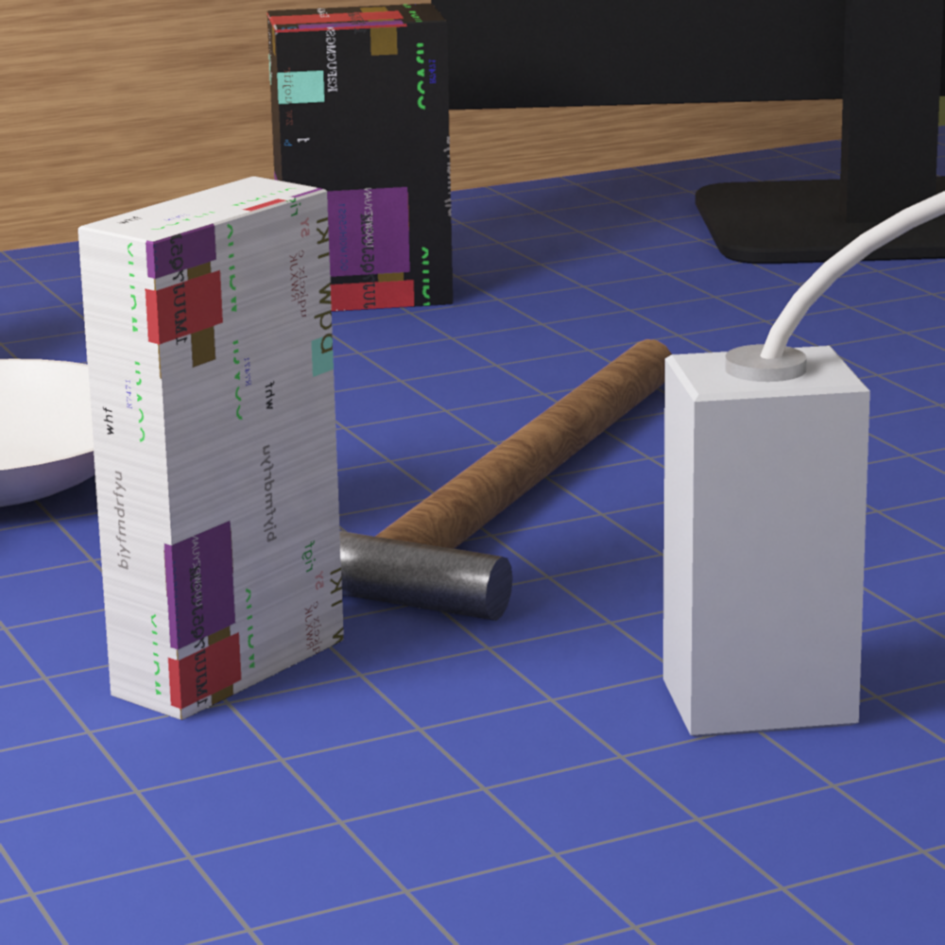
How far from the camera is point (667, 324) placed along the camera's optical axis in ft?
4.909

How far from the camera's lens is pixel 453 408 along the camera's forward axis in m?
1.365

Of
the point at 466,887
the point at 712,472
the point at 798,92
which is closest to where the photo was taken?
the point at 466,887

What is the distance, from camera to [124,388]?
987 millimetres

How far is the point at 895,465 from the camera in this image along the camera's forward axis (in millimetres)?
1273

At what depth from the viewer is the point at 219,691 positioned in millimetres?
1033

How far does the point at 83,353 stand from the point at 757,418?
0.599 m

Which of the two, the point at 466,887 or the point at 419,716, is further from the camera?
the point at 419,716

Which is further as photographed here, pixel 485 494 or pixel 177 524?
pixel 485 494

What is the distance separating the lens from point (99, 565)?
1171 millimetres

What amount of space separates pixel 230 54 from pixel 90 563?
2.401 feet

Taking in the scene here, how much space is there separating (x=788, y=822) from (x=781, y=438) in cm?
13.7

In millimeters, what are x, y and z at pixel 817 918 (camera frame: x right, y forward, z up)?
(112, 870, -145)

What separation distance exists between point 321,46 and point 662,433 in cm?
31.9

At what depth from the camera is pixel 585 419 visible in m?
1.286

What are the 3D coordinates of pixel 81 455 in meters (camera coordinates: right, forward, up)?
(-0.176, 1.208, 0.007)

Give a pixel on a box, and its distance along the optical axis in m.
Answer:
(369, 145), 1.501 m

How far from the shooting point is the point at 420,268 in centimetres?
153.0
